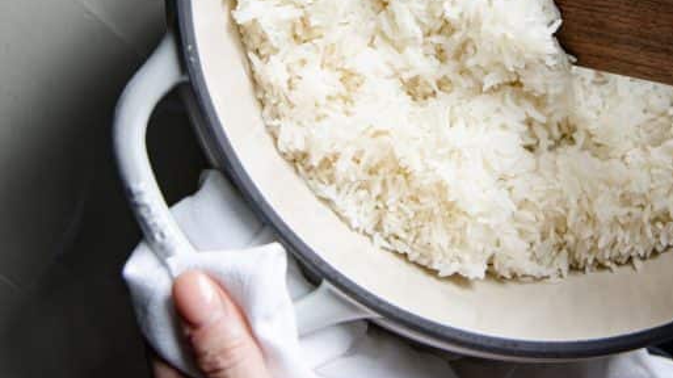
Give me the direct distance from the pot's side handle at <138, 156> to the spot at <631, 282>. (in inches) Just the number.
6.8
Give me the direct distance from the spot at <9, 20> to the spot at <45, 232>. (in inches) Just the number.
3.3
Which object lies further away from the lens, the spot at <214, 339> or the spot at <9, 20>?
spot at <9, 20>
